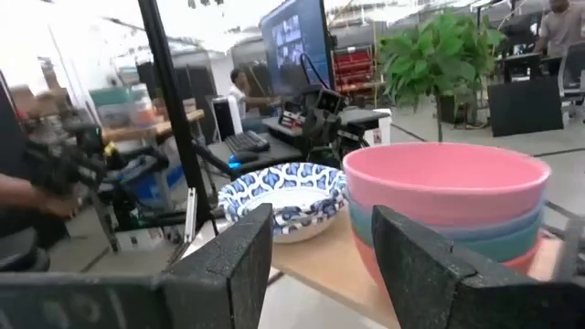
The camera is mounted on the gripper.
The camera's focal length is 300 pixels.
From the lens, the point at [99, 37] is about 3.782 m away.
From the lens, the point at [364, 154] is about 0.312 m away.
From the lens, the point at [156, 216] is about 1.013 m away.
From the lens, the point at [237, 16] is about 4.468 m away.
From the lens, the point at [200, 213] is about 0.872 m away.
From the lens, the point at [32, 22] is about 3.228 m away.
